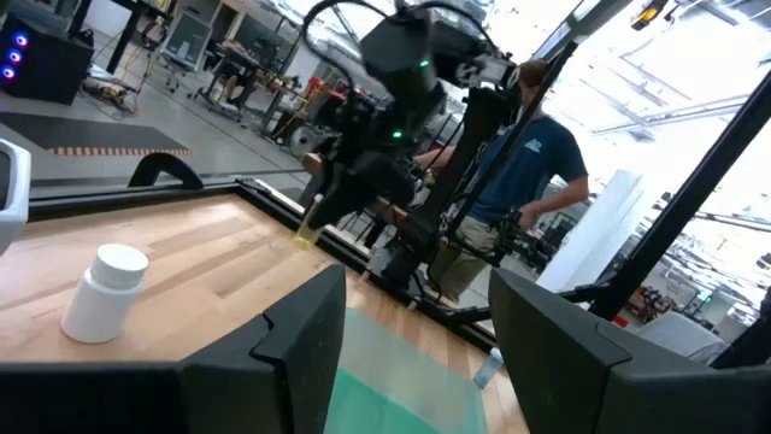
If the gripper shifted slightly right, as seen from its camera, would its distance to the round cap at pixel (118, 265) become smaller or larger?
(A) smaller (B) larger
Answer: B
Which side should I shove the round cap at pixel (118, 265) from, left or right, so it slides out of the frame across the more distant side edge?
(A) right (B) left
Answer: B
